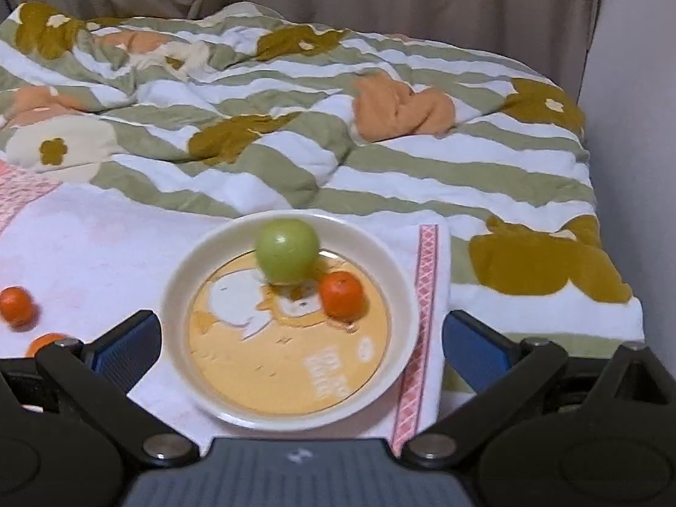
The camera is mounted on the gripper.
Ignore everything else; how wide is the green apple?
[a] 5 centimeters
[b] 10 centimeters
[a] 5 centimeters
How far is the cream plate from me, looking through this camera?
[a] 40 centimeters
[b] 23 centimeters
[a] 40 centimeters
Quick one: depth of the green apple?
[a] 36 centimeters
[b] 68 centimeters
[c] 10 centimeters
[d] 19 centimeters
[a] 36 centimeters
